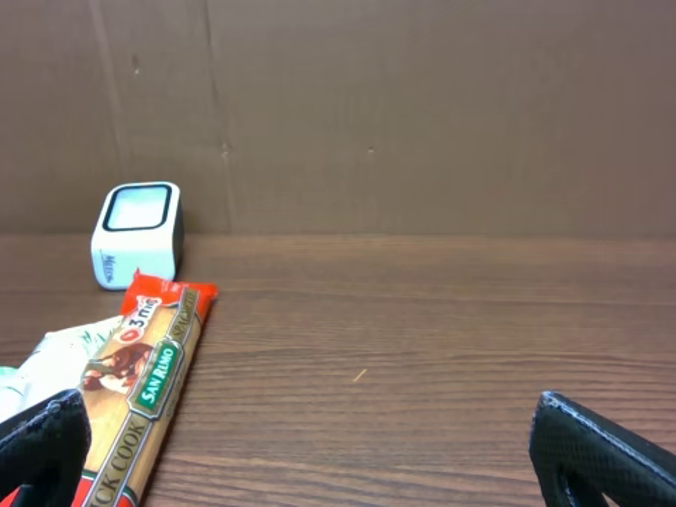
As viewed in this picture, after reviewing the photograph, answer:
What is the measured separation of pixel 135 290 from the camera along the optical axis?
1.402 ft

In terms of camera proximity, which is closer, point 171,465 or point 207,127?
point 171,465

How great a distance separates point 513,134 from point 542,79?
69 mm

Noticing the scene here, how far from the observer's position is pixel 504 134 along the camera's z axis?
1.933ft

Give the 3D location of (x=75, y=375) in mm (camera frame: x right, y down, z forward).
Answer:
(-193, 90, 322)

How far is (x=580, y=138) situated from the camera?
59.0 centimetres

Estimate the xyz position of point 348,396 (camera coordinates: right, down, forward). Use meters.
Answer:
(0.008, 0.113, 0.363)

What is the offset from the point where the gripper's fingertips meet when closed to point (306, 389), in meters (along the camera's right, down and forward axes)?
(-0.019, 0.075, 0.274)

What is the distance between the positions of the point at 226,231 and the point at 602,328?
1.566 ft

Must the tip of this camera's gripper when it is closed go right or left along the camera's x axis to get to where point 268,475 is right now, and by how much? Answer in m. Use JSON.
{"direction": "left", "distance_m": 0.039}

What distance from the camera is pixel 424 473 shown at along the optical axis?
0.30 m

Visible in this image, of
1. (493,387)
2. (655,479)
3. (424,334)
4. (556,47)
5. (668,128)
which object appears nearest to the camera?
(655,479)

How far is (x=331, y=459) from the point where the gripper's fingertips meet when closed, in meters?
0.24

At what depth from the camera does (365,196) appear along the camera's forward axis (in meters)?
0.63

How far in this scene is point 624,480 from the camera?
71 mm

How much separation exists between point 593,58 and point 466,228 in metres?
0.25

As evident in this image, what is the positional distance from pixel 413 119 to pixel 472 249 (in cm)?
18.5

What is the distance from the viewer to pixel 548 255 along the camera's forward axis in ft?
1.94

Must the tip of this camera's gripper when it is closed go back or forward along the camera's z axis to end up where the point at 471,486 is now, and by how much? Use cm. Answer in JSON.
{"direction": "forward", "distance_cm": 19.9}

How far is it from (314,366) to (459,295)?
194 mm

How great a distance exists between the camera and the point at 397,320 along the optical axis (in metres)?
0.46

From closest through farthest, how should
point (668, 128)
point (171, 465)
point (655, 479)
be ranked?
point (655, 479) → point (171, 465) → point (668, 128)

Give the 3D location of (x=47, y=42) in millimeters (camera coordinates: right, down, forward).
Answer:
(-369, -267, 550)

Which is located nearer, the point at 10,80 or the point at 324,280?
the point at 324,280

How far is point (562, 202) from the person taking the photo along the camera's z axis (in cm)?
62.9

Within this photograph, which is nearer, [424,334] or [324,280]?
[424,334]

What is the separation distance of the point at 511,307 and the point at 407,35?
0.33 metres
